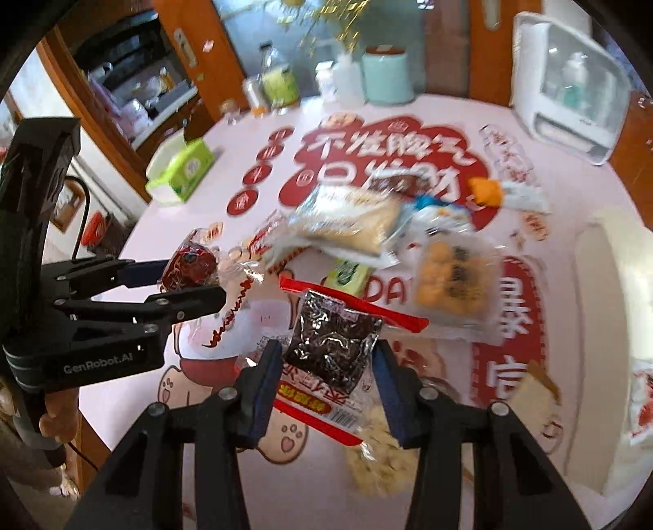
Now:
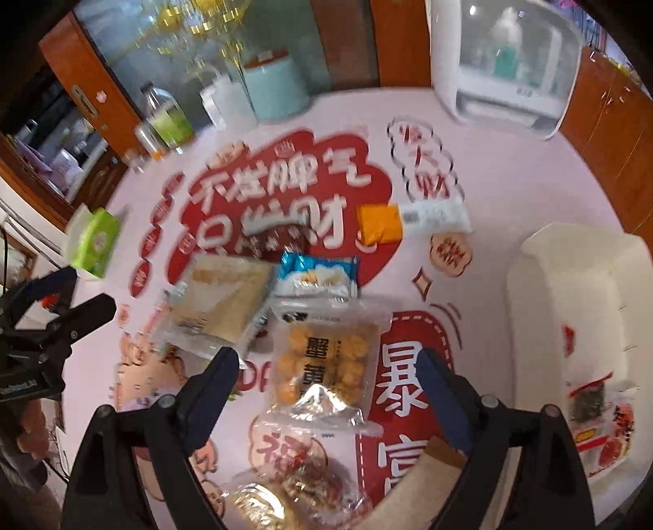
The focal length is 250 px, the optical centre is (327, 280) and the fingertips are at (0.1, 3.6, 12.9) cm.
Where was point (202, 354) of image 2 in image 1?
[342, 253]
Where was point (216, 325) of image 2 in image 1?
[361, 230]
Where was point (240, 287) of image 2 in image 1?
[383, 206]
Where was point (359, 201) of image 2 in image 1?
[467, 174]
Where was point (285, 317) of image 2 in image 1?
[429, 231]
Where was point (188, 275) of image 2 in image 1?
[318, 195]
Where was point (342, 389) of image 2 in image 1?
[479, 292]
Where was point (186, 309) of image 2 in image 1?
[322, 217]
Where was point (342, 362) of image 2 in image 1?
[479, 269]
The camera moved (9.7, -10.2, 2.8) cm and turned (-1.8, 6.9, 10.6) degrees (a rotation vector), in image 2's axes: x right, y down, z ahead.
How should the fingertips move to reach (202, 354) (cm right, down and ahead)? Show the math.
Same point in image 1: (342, 253)
Lens distortion: too large to triangulate
Depth ≈ 20.8 cm
Right of the camera ≈ -11.8 cm
Down from the camera ≈ 7.0 cm
From the fingertips = (right, down, depth) - fingertips = (-11.8, 7.0, 20.8) - (0.1, 3.6, 12.9) = (-11.9, 3.4, 7.9) cm
Is that point where the fingertips would close? no
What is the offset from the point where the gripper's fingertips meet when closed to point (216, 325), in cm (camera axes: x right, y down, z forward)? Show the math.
Same point in image 1: (361, 230)
Lens distortion: too large to triangulate
Depth ≈ 21.8 cm
Right of the camera ≈ -10.4 cm
Down from the camera ≈ 4.3 cm
From the fingertips = (right, down, depth) - fingertips = (-10.4, 4.3, 21.8) - (0.1, 3.6, 12.9) = (-10.5, 0.7, 8.9) cm
Is that point where the fingertips would close? no
